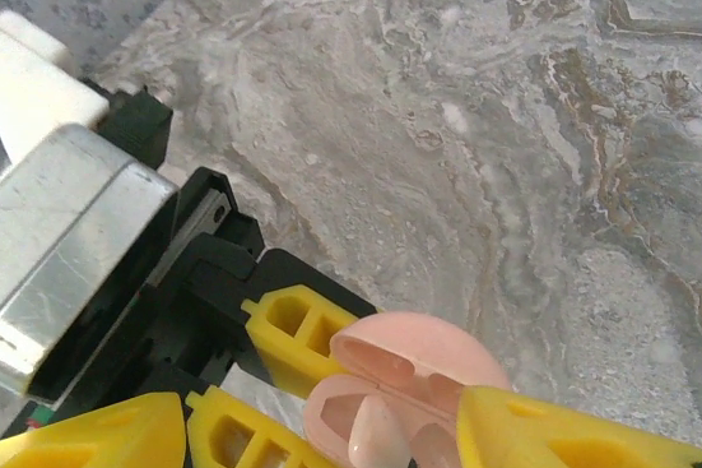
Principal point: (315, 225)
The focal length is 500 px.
Suppose the fingertips of the gripper sit at the origin. Along the camera axes, x right, y down, z forward, where is the marble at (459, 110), in centimeters?
=> (10.6, -12.1, 27.7)
